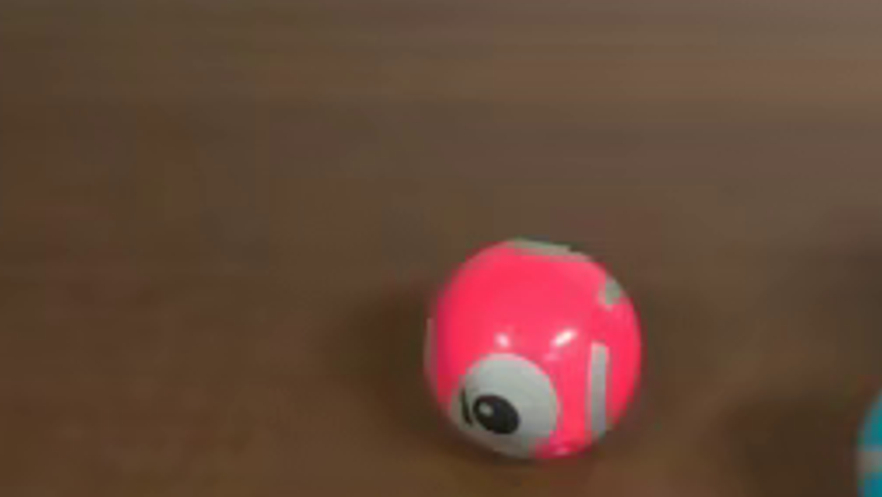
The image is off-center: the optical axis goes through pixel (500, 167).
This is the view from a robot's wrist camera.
Q1. Give me the signed offset of the red ball from the camera along each of the axes x right, y down, z forward, in cm.
A1. (1.0, 4.1, 29.1)

